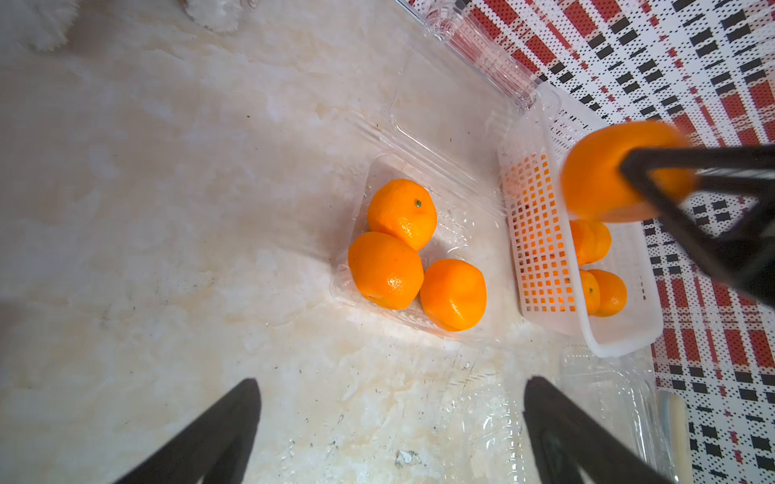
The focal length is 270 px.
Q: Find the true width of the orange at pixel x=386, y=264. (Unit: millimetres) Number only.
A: 72
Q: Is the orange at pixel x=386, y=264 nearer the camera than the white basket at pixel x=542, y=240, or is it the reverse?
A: orange
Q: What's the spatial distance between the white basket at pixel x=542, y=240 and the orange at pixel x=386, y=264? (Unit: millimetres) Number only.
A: 248
